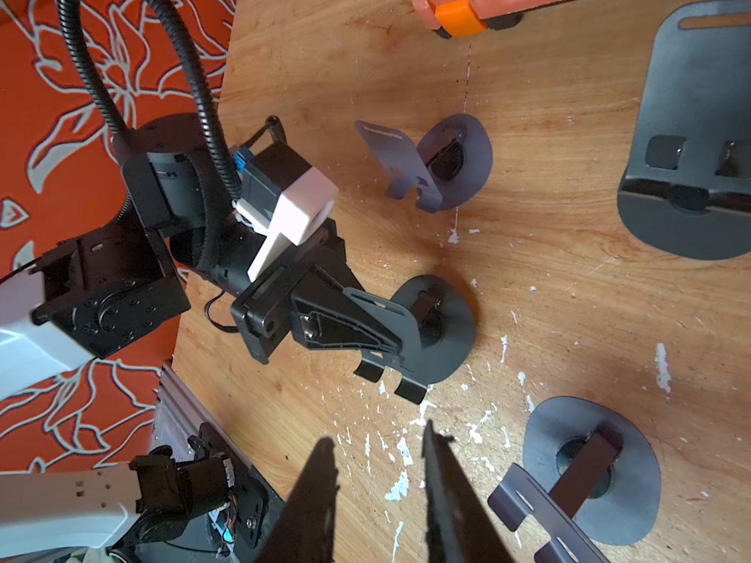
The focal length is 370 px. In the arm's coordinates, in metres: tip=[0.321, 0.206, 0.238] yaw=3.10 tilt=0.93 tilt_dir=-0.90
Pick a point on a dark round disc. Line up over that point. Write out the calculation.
Dark round disc: at (616, 518)
Where the gripper would land: (586, 374)
Offset right in the image ≈ 0.009 m
Offset up in the image ≈ -0.084 m
Image right, in the arm's axes = (cos(yaw), sin(yaw)) = (cos(3.10), sin(3.10)) = (-0.999, 0.042)
Image up, in the arm's axes = (-sin(yaw), cos(yaw)) = (-0.042, -0.999)
Move = offset right × image right + offset up × image up = 0.009 × (-0.999, 0.042) + (-0.084) × (-0.042, -0.999) = (-0.005, 0.084) m
Goal = tip + move = (0.321, 0.206) + (-0.005, 0.084) = (0.316, 0.290) m
Length of the move = √((-0.005)² + 0.084²) = 0.084 m
Already lined up (within 0.02 m)? 0.084 ≥ 0.02, so no
